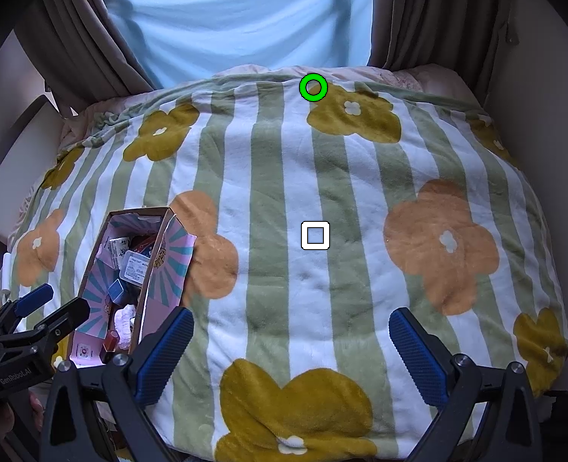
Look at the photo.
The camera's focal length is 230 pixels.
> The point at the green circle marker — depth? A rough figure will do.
58 cm.
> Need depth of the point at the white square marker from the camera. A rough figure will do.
42 cm.
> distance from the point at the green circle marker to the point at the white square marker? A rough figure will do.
45 cm.
